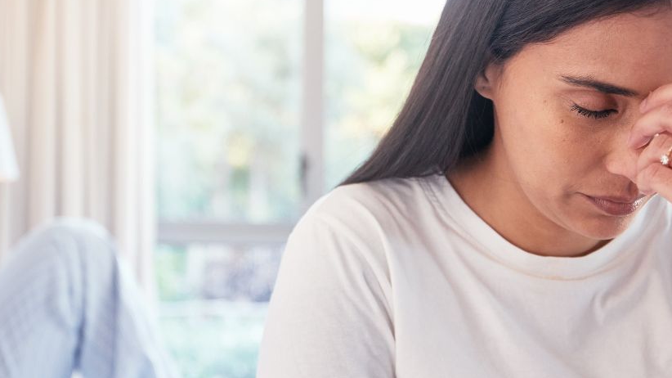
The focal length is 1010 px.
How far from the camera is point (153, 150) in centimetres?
321

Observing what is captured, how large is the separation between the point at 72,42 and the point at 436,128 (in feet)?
8.02

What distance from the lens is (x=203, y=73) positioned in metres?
3.32

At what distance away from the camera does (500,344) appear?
863 millimetres

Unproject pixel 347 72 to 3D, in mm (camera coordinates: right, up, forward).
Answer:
(33, 375, 3270)

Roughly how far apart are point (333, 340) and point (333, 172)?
251cm

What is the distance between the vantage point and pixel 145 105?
3.17m

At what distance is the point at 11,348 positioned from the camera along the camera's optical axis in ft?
6.05

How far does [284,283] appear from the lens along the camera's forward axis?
824 mm

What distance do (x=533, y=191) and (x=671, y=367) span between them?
0.20 m

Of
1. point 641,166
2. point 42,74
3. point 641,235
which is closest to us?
point 641,166

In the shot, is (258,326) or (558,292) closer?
(558,292)

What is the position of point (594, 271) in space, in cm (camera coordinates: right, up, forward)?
(23, -7, 92)

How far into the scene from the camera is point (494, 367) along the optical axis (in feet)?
2.81

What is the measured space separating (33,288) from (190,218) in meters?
1.43

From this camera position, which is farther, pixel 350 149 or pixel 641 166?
pixel 350 149

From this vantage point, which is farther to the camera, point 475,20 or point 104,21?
point 104,21

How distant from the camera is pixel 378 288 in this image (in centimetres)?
83

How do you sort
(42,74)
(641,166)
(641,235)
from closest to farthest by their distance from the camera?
(641,166) < (641,235) < (42,74)

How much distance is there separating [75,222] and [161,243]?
1.26 m

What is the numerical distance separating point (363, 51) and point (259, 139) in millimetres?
439

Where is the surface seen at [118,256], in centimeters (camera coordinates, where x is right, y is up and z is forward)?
(-44, -13, 198)

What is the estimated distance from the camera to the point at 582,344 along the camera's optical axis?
2.94 feet
